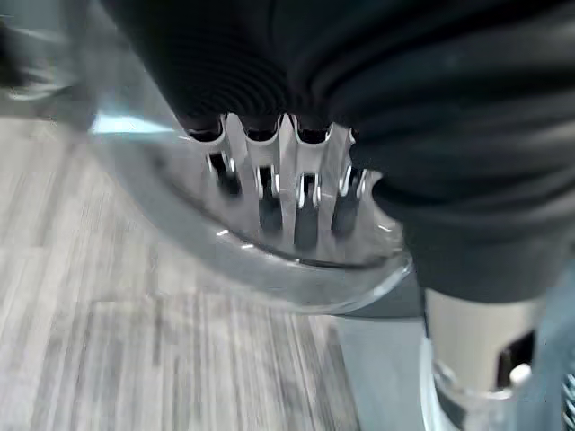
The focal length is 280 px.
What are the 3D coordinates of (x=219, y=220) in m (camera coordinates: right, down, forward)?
(-0.038, -0.006, 0.144)

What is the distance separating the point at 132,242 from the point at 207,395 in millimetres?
296

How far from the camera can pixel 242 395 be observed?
0.444 meters

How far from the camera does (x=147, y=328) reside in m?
0.454

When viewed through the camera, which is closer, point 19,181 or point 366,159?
point 366,159

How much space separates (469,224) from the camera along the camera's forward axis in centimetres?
6.2

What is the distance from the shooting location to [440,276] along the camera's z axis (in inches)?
2.98

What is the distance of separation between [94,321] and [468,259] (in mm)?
524

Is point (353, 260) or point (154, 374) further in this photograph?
point (154, 374)

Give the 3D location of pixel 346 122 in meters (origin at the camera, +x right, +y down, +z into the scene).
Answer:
(0.013, -0.028, 0.071)

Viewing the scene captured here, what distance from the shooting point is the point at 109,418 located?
0.381m

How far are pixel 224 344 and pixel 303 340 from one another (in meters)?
0.141

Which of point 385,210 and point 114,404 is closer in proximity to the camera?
point 385,210

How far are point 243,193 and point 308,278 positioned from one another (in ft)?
0.246

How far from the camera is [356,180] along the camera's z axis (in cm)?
17.4

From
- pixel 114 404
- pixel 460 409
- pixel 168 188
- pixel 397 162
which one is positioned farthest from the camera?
pixel 114 404

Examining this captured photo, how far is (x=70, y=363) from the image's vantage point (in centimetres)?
40.1

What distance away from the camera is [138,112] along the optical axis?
0.671 ft

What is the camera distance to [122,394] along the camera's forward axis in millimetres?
399

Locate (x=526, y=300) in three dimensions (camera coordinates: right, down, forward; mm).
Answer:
(57, 17, 69)

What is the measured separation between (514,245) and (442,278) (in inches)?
0.74

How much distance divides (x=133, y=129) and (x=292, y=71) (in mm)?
181

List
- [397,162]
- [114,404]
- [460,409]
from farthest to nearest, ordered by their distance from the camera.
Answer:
[114,404] > [460,409] > [397,162]
